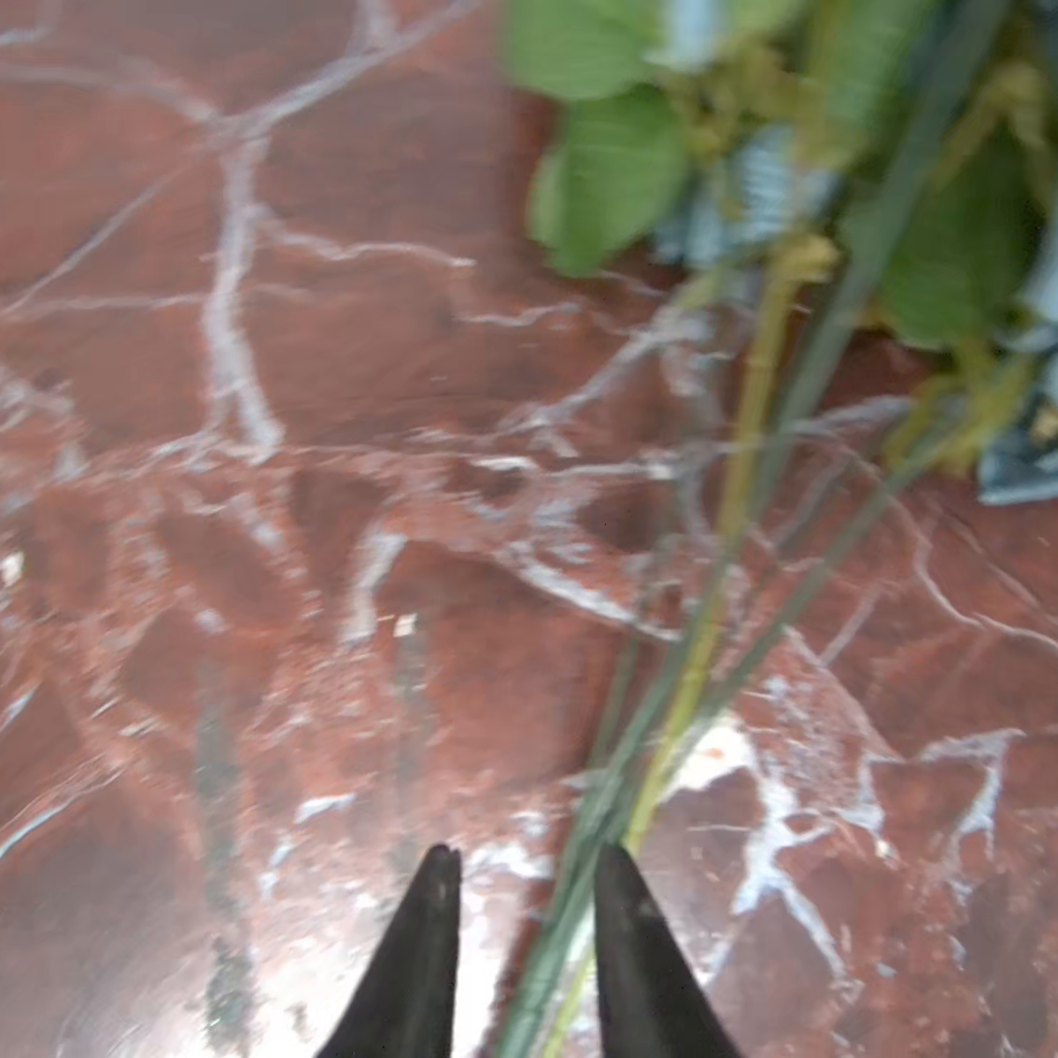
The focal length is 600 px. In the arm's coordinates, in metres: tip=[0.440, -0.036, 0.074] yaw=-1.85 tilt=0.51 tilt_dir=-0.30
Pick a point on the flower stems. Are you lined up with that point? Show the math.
Flower stems: at (708, 631)
Where the gripper would land: (511, 744)
Gap right in the image ≈ 0.053 m
Gap up in the image ≈ 0.028 m
Image right, in the arm's axes = (cos(yaw), sin(yaw)) = (cos(-1.85), sin(-1.85)) = (-0.276, -0.961)
Image up, in the arm's axes = (-sin(yaw), cos(yaw)) = (0.961, -0.276)
Move = gap right · image right + gap up · image up = 0.053 · (-0.276, -0.961) + 0.028 · (0.961, -0.276) = (0.012, -0.059) m
Goal = tip + move = (0.440, -0.036) + (0.012, -0.059) = (0.452, -0.095) m
Length of the move = √(0.012² + (-0.059)²) = 0.060 m
Lined up (within 0.02 m)? 0.060 ≥ 0.02, so no
